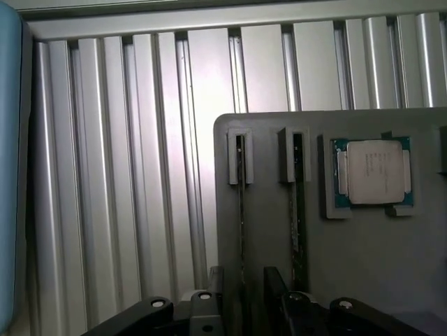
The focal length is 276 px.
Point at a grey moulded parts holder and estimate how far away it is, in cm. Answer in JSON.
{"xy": [349, 267], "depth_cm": 19.2}
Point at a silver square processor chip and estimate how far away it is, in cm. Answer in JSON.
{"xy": [372, 174], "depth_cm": 18.0}
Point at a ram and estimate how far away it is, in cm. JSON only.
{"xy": [242, 210], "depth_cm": 18.7}
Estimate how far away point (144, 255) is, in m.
0.200
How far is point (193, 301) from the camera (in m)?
0.097
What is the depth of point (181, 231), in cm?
20.0
